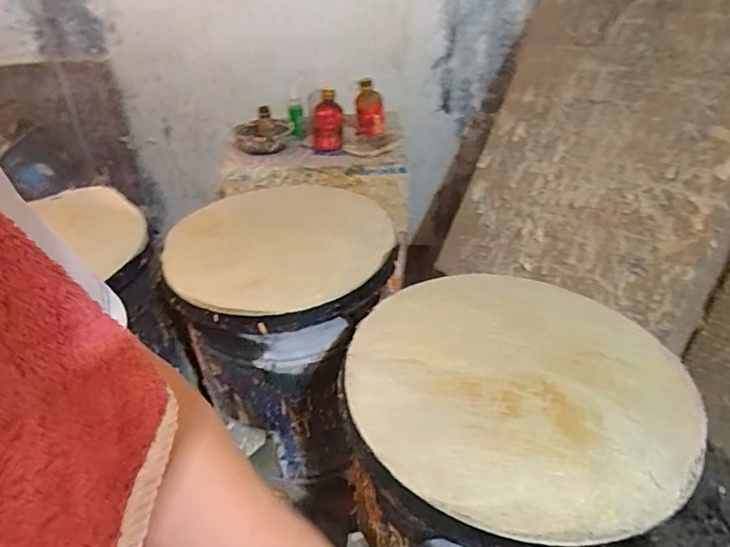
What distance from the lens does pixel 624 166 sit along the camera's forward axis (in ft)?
3.771

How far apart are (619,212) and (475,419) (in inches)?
31.41

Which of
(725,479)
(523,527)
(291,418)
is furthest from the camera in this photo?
(725,479)

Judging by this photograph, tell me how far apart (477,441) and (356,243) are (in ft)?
1.196

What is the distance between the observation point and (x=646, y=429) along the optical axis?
0.548 m

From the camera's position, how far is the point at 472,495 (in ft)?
1.609

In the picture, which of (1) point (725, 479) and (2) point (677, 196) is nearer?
(1) point (725, 479)

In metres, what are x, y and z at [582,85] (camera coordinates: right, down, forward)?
(0.520, -0.452, 1.243)

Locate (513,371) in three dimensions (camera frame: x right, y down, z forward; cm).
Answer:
(17.0, 11.3, 60.2)

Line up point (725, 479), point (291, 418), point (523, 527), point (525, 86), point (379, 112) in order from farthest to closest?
point (525, 86)
point (379, 112)
point (725, 479)
point (291, 418)
point (523, 527)

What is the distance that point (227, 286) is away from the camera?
2.550 feet

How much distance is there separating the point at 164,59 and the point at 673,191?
1.469m

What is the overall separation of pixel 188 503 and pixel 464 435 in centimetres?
33.7

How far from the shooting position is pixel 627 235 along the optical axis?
1.122 metres

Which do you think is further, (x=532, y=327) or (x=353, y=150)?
(x=353, y=150)

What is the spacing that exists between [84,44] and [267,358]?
137.4cm

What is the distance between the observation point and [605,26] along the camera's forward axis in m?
1.238

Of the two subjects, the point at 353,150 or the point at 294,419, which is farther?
the point at 353,150

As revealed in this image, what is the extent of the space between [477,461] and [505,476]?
0.095 ft

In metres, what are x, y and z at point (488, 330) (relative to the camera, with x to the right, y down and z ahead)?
(0.157, 0.073, 0.665)

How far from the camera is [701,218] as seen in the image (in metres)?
1.018

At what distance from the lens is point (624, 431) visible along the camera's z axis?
547 millimetres

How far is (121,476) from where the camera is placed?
0.221 metres
